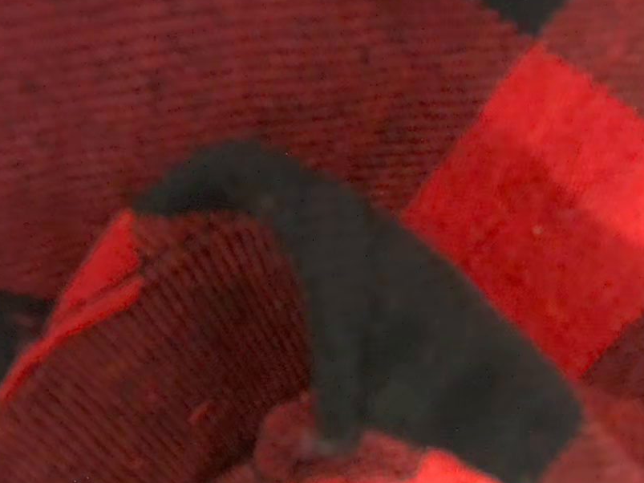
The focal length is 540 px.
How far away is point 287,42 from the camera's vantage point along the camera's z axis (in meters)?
0.051

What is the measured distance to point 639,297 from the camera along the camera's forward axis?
7.0cm

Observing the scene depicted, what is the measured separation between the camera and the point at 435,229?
6.1 centimetres

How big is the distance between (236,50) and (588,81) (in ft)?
0.118

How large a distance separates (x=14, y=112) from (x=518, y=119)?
48 millimetres

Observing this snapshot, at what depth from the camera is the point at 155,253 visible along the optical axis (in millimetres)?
55

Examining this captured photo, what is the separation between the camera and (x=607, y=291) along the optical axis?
0.069m

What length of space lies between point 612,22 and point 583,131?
0.40 inches

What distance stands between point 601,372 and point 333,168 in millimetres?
50

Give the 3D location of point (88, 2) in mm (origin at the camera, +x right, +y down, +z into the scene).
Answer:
(-19, -18, 47)

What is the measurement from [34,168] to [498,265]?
50 mm

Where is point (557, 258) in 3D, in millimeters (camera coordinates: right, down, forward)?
(30, 2, 65)

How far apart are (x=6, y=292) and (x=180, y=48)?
0.093ft

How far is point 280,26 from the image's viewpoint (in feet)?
0.165

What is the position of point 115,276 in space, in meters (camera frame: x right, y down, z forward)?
(-0.020, 0.003, 0.055)

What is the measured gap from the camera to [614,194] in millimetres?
63

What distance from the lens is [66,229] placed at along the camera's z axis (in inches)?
2.14

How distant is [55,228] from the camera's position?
2.12 inches
